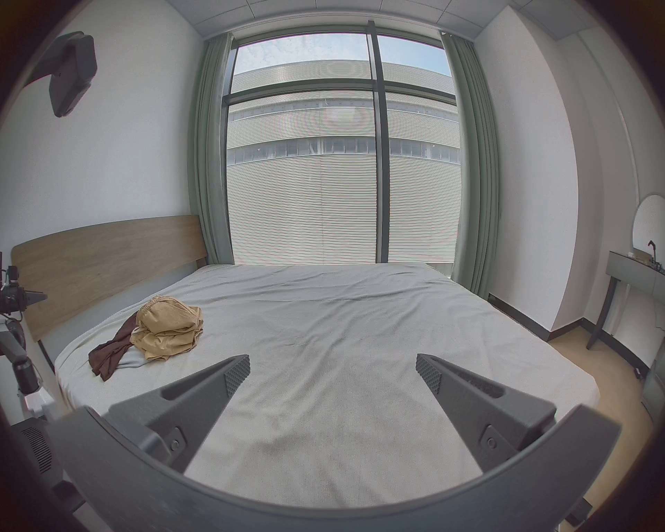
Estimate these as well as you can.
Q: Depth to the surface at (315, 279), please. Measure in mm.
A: I'd say 1125 millimeters.
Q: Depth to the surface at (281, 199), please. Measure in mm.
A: I'd say 1492 millimeters.
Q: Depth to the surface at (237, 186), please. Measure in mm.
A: I'd say 1454 millimeters.
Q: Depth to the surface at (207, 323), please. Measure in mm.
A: I'd say 623 millimeters.
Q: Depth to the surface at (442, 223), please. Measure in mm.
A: I'd say 1436 millimeters.
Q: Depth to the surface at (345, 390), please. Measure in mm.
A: I'd say 364 millimeters.
